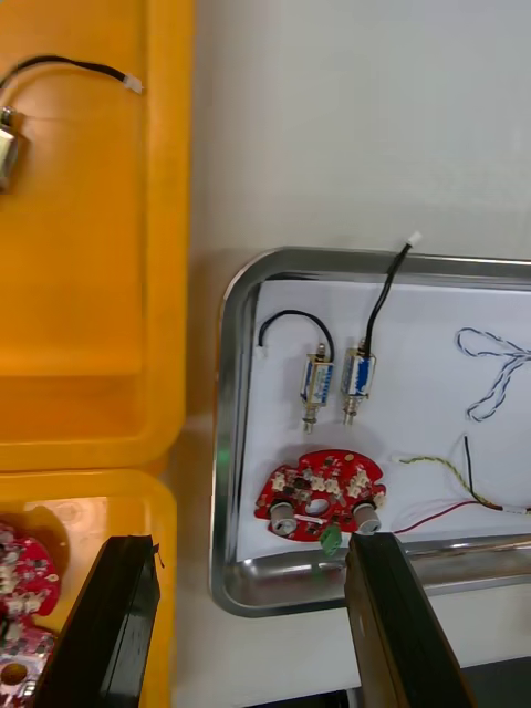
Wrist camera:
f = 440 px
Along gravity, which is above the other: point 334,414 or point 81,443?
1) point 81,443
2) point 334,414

1) point 81,443

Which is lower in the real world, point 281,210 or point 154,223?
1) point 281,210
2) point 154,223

1) point 281,210

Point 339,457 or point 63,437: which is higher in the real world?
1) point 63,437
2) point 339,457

1) point 63,437

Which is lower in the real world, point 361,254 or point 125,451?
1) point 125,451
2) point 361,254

2) point 361,254

